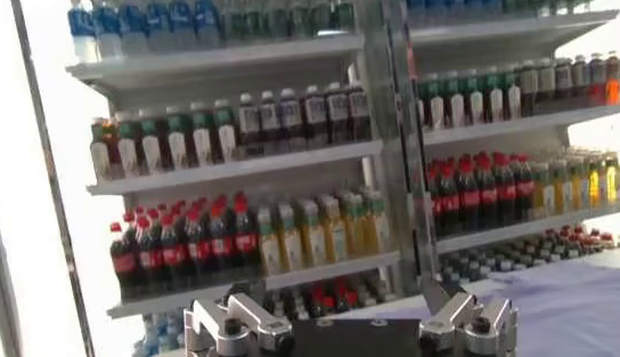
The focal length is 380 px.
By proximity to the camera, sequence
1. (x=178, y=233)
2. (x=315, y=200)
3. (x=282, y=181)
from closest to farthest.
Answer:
(x=178, y=233) < (x=315, y=200) < (x=282, y=181)

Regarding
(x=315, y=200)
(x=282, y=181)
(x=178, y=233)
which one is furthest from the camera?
(x=282, y=181)

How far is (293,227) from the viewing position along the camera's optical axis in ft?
3.812

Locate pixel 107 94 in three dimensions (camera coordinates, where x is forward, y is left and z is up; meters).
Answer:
(1.345, 0.708, 0.294)

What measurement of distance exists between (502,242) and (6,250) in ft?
6.937

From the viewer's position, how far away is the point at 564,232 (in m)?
1.476

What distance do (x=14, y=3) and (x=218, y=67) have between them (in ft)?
1.688

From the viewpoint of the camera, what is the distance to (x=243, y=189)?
57.09 inches

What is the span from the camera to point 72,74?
3.682 feet

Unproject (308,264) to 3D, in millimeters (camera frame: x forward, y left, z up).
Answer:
(1176, 5, -269)

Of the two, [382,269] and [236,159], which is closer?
[236,159]

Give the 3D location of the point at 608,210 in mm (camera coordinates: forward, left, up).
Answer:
(1325, -1090, -116)

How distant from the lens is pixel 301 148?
1.207m

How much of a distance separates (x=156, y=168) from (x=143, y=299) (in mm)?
384

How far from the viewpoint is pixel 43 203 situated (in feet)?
5.420

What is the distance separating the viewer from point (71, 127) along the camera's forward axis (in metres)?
1.524

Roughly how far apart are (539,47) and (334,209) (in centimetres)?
125.5

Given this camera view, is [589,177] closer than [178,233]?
No

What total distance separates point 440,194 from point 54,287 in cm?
170.9

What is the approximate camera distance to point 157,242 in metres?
1.106

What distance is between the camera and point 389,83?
111.1 centimetres

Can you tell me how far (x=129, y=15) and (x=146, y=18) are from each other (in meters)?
0.046

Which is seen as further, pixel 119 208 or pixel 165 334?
pixel 119 208
